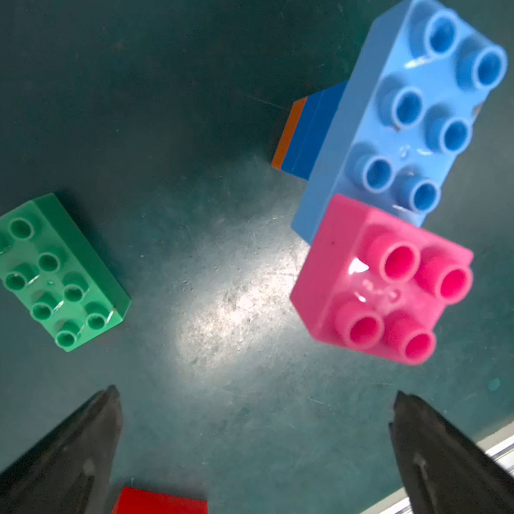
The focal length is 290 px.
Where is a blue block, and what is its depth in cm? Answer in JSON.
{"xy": [428, 72], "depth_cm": 7.1}
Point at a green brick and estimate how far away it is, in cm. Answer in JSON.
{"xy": [34, 247], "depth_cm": 12.2}
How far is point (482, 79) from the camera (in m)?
0.072
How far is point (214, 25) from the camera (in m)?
0.123
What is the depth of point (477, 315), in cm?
20.1
